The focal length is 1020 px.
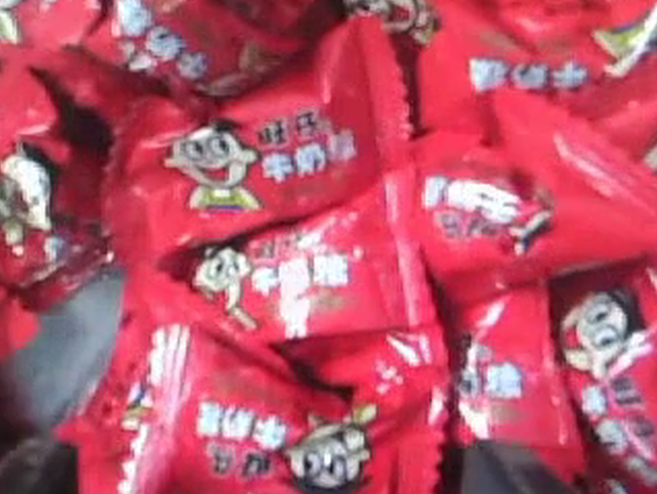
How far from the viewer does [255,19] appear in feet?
0.406

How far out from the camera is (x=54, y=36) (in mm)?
127

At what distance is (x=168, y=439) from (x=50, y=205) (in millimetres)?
34

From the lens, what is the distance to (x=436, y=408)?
0.138 meters

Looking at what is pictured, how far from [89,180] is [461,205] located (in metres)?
0.050

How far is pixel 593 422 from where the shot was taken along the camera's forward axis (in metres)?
0.132

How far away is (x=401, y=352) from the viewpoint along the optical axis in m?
0.139

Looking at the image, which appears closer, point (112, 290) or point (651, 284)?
point (651, 284)

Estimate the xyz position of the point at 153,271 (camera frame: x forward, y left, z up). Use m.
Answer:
(0.137, 0.024, -0.003)

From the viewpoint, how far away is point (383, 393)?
0.137 metres

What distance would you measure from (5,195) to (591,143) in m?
0.074

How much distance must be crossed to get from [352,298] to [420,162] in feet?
0.068

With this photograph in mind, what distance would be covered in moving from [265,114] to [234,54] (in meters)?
0.010

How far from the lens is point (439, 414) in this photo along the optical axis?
13.8 cm

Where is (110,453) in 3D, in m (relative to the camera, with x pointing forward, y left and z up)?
(0.131, 0.028, -0.027)

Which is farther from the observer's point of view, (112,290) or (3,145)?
(112,290)

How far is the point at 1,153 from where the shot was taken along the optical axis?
0.437 ft

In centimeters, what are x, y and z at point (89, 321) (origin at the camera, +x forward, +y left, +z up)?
(15.6, 3.7, -1.2)

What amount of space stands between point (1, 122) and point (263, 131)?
3.5 cm

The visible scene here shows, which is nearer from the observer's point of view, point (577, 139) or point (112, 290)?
point (577, 139)

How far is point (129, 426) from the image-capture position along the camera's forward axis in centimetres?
13.2
